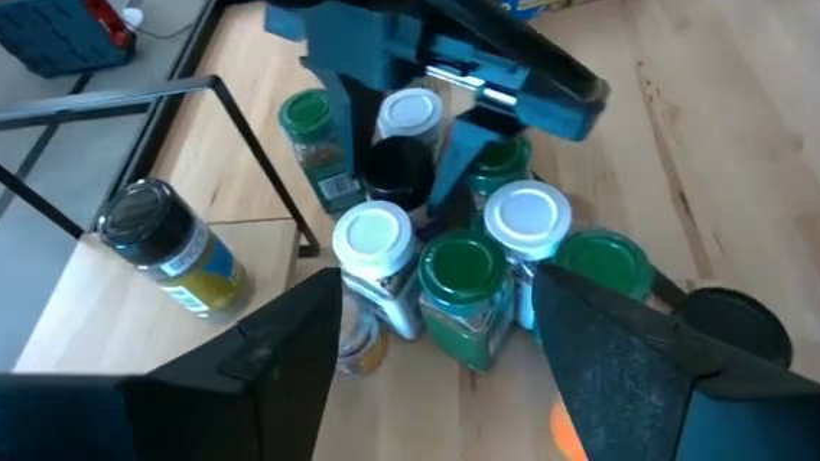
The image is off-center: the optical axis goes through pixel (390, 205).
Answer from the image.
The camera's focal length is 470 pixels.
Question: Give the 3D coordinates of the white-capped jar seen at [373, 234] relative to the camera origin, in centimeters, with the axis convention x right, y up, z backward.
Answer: (-0.9, -1.6, -25.7)

